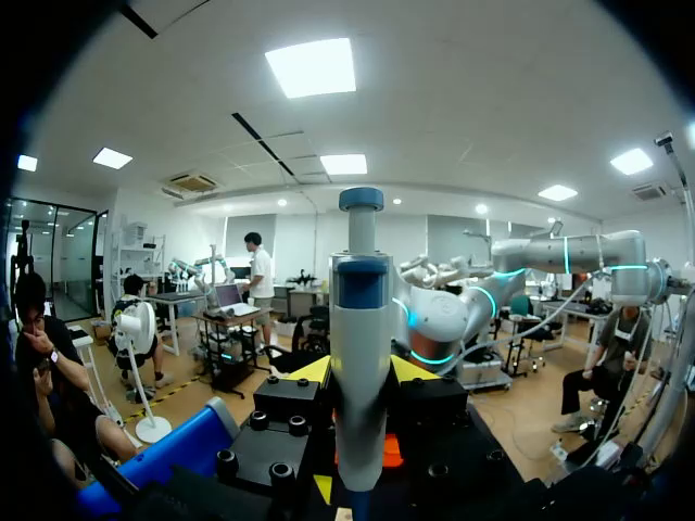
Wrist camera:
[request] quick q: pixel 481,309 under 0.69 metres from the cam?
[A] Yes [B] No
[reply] A
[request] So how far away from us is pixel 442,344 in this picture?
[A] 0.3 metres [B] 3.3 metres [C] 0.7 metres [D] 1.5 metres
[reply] A
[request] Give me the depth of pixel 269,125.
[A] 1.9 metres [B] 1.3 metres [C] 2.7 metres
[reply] A
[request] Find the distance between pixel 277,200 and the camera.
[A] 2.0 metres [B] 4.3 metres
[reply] B
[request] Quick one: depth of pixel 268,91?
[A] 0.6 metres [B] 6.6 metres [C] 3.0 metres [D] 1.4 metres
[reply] D
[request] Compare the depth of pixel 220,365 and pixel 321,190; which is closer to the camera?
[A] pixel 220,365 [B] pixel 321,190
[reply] A
